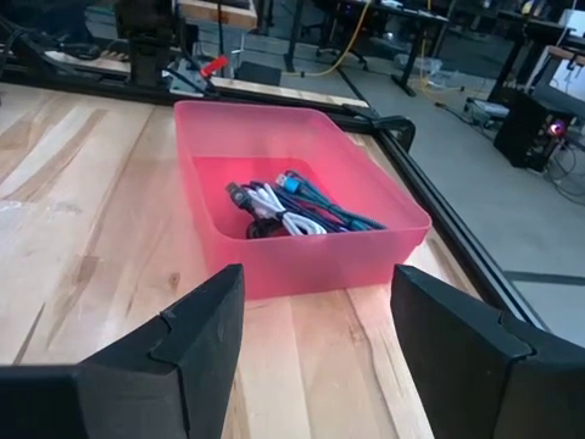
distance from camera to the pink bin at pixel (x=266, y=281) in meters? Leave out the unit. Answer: 0.30
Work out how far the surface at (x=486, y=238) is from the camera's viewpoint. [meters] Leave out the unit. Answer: 2.10
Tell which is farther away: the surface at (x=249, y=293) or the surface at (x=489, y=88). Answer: surface at (x=489, y=88)
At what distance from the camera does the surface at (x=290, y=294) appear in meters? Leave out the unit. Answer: 0.32
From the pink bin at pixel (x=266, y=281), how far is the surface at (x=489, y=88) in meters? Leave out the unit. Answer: 5.25
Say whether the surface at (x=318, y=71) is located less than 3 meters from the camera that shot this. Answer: No
